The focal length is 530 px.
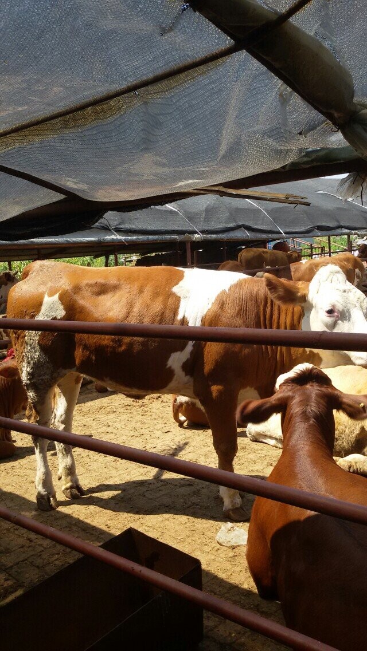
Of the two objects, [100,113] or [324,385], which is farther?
[324,385]

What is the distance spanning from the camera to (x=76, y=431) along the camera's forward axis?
5.72m

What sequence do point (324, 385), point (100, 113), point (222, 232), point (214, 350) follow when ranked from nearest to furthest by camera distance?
1. point (100, 113)
2. point (324, 385)
3. point (214, 350)
4. point (222, 232)

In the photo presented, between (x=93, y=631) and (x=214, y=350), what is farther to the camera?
(x=214, y=350)

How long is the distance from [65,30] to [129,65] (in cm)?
26

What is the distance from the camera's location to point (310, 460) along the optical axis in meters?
2.54

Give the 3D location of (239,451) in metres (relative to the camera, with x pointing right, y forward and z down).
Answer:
(0.52, 4.83, 1.15)

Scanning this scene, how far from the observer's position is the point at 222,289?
4.00 meters

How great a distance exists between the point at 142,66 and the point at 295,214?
53.1 ft

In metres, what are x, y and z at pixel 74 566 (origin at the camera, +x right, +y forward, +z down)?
(-0.53, 2.56, 1.17)

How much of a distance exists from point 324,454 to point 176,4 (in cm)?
207

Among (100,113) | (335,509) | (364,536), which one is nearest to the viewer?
(335,509)

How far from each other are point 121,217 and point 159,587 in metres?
11.2

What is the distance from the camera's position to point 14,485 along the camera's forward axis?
4418mm

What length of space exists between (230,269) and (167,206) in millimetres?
4871

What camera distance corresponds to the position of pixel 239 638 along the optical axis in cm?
253

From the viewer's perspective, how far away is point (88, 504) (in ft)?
13.3

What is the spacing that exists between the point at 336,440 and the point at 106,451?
3.17 metres

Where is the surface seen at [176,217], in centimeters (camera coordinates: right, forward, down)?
(-19, 1389, -285)

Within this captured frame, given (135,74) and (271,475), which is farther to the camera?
(271,475)

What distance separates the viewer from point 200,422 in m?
5.59

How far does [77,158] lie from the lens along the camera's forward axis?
2.83 meters

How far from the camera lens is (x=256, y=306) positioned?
4059mm
